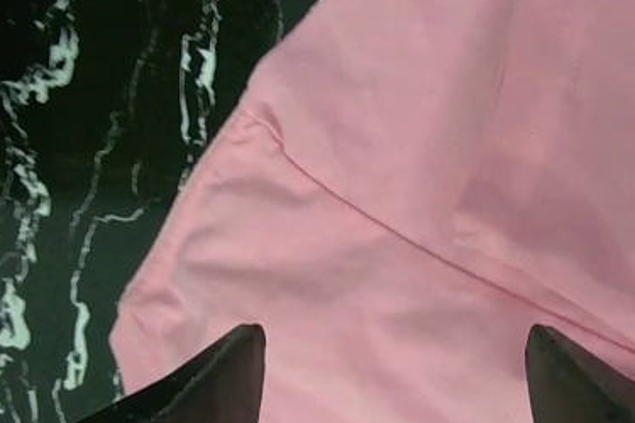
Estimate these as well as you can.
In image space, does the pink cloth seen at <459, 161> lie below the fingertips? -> No.
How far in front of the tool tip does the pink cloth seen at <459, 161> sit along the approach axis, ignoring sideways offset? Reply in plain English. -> The forward distance from the fingertips along the gripper's pointing direction to the pink cloth seen at <459, 161> is 8.7 centimeters.
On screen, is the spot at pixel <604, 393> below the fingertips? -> Yes.
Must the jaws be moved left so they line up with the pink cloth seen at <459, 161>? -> No
